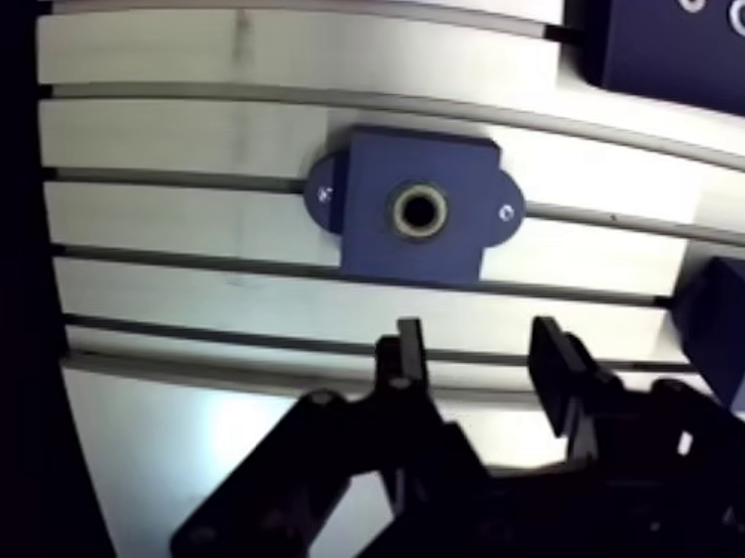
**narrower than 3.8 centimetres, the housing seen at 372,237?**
no

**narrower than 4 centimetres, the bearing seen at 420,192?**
yes

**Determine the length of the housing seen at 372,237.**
12 centimetres

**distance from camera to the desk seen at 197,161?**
30 centimetres

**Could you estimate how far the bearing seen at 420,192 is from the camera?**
28 centimetres

